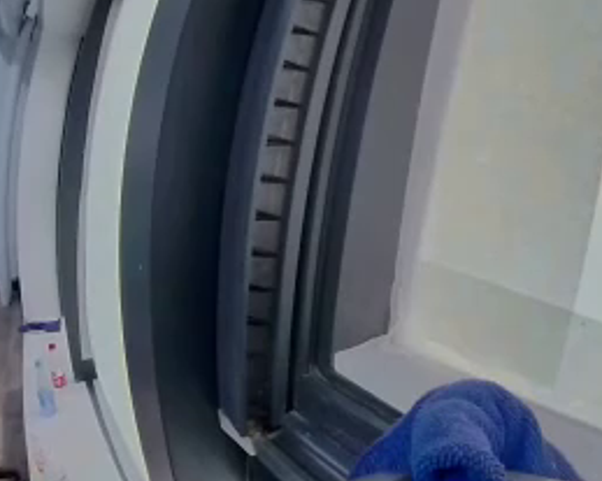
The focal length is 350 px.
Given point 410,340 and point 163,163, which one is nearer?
point 163,163

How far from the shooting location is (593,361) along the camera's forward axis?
10.1cm

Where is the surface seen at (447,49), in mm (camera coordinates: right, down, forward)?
(65, -99, 161)

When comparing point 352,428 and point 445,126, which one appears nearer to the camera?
point 352,428

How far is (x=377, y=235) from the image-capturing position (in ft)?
0.532

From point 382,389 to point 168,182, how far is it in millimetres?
123

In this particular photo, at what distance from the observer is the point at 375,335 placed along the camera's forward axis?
173 millimetres

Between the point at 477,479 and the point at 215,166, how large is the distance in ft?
0.492

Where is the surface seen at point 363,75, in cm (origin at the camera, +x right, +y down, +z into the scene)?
(2.2, -6.9, 14.4)

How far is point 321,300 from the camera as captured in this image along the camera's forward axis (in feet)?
0.517

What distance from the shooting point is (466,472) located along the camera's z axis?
69 mm

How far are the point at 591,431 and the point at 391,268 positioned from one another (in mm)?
123

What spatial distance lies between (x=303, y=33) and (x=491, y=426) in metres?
0.158

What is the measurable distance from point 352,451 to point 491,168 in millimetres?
140

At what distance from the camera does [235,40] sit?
0.499 feet

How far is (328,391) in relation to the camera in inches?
5.83

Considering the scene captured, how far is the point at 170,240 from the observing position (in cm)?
15.9

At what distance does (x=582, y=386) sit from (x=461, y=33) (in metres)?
0.184

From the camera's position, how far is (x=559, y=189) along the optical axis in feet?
0.392

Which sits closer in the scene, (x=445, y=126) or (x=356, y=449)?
(x=356, y=449)

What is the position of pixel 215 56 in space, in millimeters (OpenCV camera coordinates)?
(-39, -75, 151)
